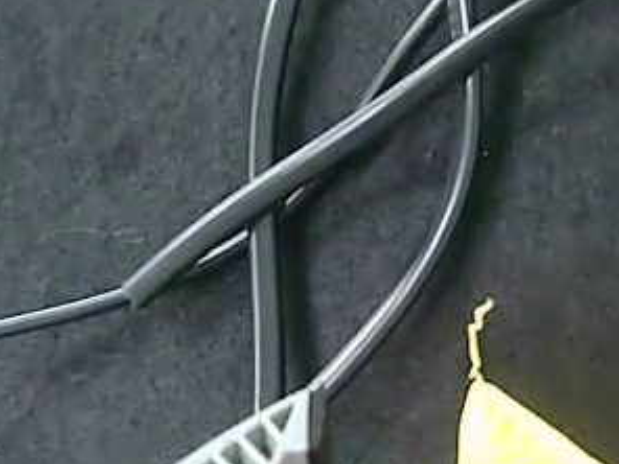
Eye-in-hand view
What is the depth value of the point at [7, 362]? Tell me briefly.
=> About 17.6 centimetres.
Distance from the point at [475, 72] to the point at [42, 61]? Tell me briefly.
=> About 8.4 centimetres.
From where this photo was taken, how far away is the point at [601, 416]? Tell me briefly.
=> About 13.8 centimetres from the camera.
what's the gap in depth from the point at [584, 272] to the point at [42, 61]
Tell me briefly.
=> I'd say 4.2 centimetres.
How far off is the point at [475, 72] from whoever took this picture? Tell me briefly.
=> About 15.1 centimetres from the camera.
